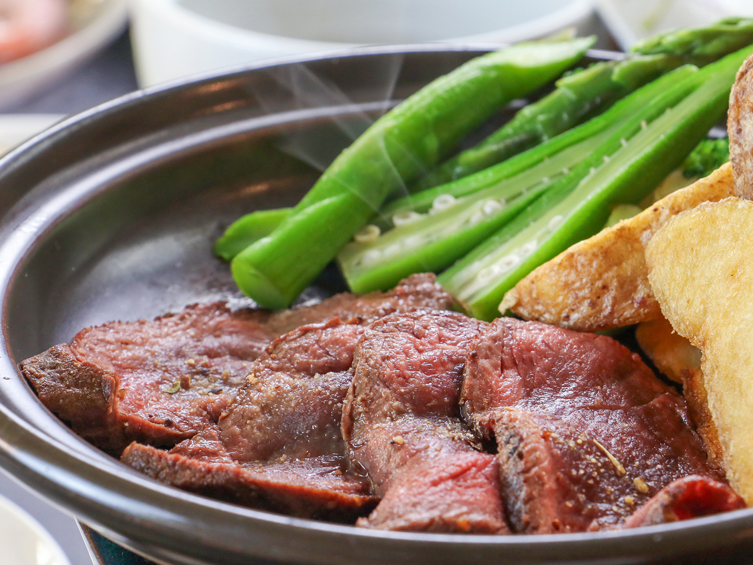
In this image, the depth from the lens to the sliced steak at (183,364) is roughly 27 centimeters.
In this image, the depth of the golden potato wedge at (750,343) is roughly 21 centimeters.
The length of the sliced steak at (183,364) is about 10 centimeters.
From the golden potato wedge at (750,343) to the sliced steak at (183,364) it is 13 centimeters.
